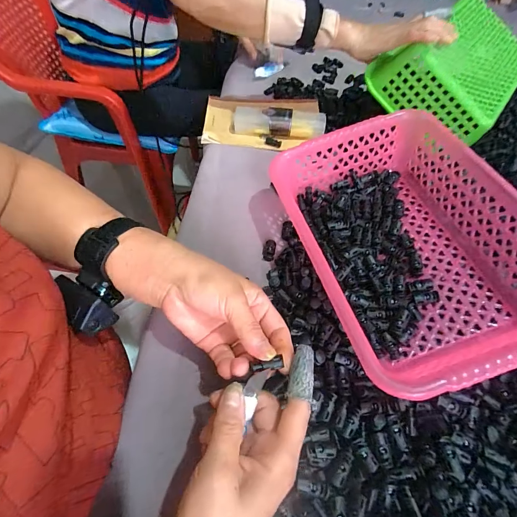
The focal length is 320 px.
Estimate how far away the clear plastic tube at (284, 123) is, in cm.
54.9
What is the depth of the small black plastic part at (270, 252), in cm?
40.6
